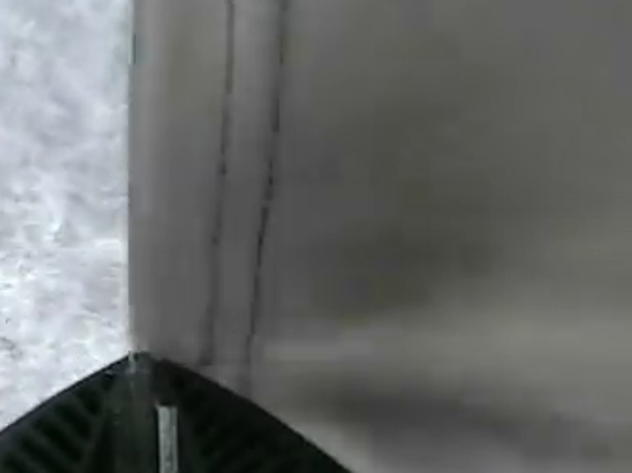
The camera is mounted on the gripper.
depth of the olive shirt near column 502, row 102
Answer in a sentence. The depth of the olive shirt near column 502, row 102 is 12 centimeters.
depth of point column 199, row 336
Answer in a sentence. The depth of point column 199, row 336 is 13 centimeters.
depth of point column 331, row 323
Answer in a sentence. The depth of point column 331, row 323 is 13 centimeters.
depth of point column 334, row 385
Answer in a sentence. The depth of point column 334, row 385 is 14 centimeters.
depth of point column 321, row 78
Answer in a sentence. The depth of point column 321, row 78 is 11 centimeters.
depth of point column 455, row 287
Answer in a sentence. The depth of point column 455, row 287 is 13 centimeters.
